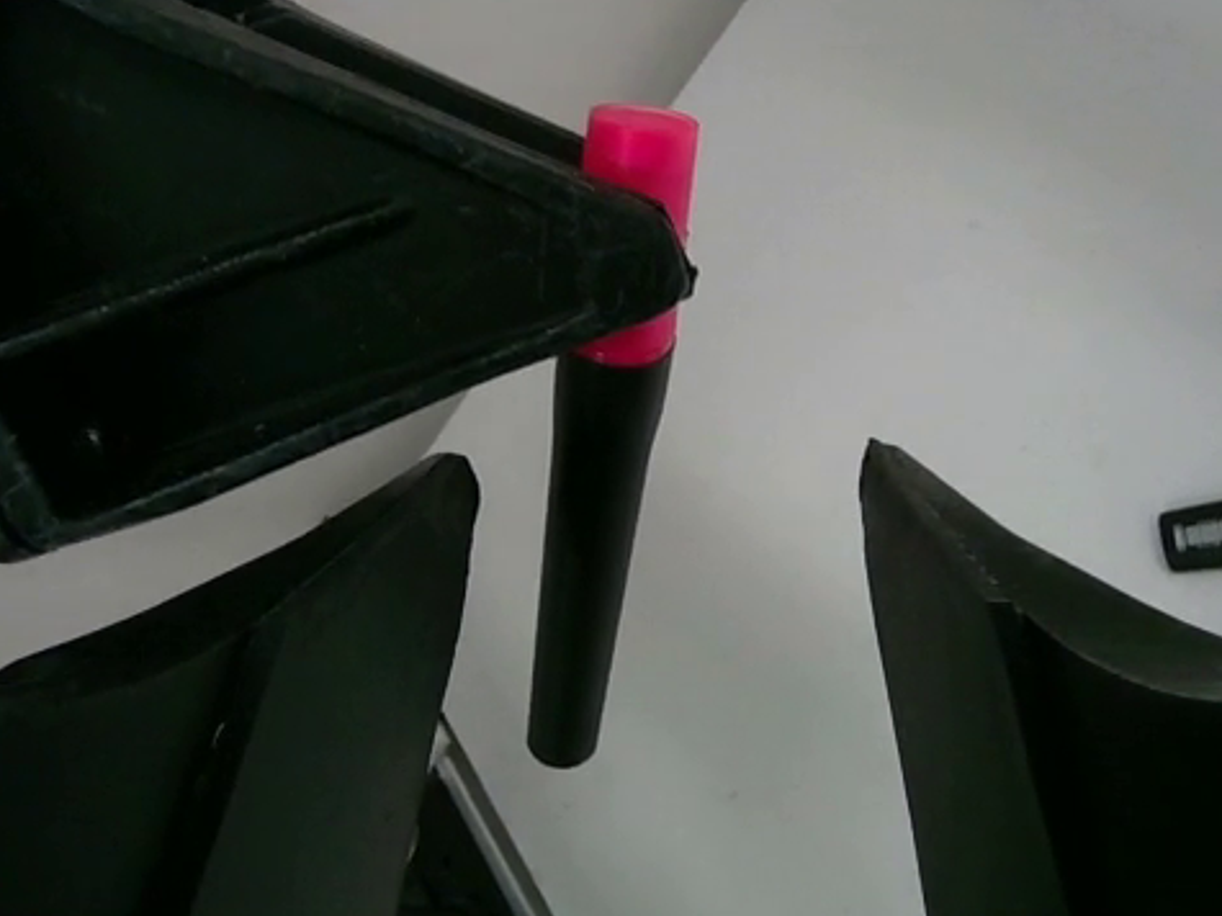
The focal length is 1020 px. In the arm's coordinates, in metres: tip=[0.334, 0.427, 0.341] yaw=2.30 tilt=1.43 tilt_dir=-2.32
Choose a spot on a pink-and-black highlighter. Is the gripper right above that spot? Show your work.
Pink-and-black highlighter: pixel (636, 150)
Going straight down, the gripper lands at: (666, 470)
Offset right in the image ~ 0.018 m (measured parallel to the ground, though from here the point appears left of the landing spot)
Offset up in the image ~ 0.029 m
Image right, in the arm's axes = (cos(yaw), sin(yaw)) = (cos(2.30), sin(2.30)) = (-0.666, 0.746)
Image up, in the arm's axes = (-sin(yaw), cos(yaw)) = (-0.746, -0.666)
Move = offset right * image right + offset up * image up = 0.018 * (-0.666, 0.746) + 0.029 * (-0.746, -0.666) = (-0.034, -0.006) m
Target = tip + move = (0.334, 0.427) + (-0.034, -0.006) = (0.300, 0.421) m
Distance to move = sqrt((-0.034)**2 + (-0.006)**2) = 0.035 m
Lined up (within 0.02 m)? 0.035 >= 0.02, so no
